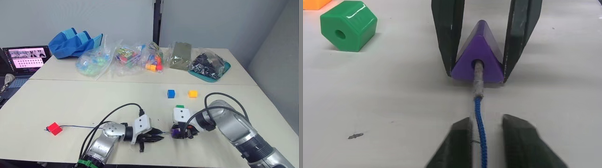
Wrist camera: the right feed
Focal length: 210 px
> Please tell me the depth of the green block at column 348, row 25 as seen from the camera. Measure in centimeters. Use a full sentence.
From where the picture was taken, the green block at column 348, row 25 is about 14 centimeters away.
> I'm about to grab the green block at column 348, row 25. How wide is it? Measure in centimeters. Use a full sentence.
Edge to edge, the green block at column 348, row 25 spans 4 centimeters.
